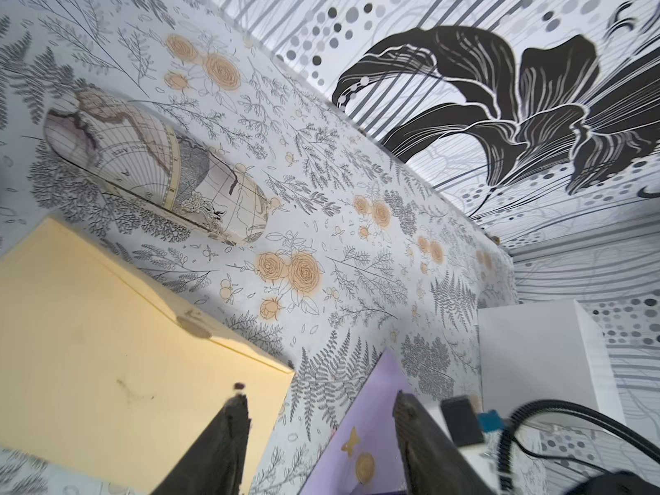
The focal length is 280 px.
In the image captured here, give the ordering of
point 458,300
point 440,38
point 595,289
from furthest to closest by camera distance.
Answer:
1. point 595,289
2. point 458,300
3. point 440,38

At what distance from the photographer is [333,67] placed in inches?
15.52

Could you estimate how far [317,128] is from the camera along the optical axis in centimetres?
37.1

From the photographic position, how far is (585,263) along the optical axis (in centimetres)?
68.7

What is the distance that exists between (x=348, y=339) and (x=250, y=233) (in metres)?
0.17

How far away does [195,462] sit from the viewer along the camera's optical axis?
0.06 metres

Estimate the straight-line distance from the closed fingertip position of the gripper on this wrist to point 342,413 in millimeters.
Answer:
228

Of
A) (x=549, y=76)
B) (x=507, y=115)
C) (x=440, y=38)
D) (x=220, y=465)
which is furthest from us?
(x=507, y=115)

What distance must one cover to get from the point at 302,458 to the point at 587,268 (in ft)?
2.53

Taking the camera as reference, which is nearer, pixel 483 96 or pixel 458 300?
pixel 483 96

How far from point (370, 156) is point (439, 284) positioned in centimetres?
22.9

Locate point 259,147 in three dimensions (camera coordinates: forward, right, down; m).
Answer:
(0.303, -0.078, -0.102)

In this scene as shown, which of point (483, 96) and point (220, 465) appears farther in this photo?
point (483, 96)

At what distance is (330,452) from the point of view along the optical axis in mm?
271

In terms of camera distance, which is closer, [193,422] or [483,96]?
[193,422]

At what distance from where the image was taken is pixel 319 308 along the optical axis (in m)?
0.30

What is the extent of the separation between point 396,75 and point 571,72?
0.22 metres

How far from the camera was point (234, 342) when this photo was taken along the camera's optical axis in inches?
9.18

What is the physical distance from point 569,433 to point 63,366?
86.8 cm

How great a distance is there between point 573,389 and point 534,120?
374mm

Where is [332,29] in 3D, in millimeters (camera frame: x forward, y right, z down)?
(353, 3, -256)

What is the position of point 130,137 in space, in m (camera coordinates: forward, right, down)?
(0.186, -0.138, -0.071)

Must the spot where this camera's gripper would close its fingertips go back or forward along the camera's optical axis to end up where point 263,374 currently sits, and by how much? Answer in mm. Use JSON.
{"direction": "forward", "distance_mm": 151}

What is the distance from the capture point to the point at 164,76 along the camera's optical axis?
0.824ft

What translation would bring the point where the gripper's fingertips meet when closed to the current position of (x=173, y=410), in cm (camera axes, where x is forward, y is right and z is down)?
(10.2, -11.0, 6.0)

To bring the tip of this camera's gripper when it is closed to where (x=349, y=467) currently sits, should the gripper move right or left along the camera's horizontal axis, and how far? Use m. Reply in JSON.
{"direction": "right", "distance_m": 0.023}

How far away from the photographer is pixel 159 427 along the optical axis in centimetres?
18.9
